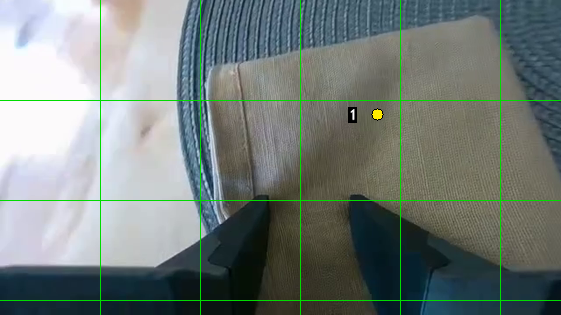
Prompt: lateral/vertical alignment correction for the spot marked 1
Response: Right 2.7 cm / up 3.4 cm

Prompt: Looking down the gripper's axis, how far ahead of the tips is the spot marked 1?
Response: 1.5 cm

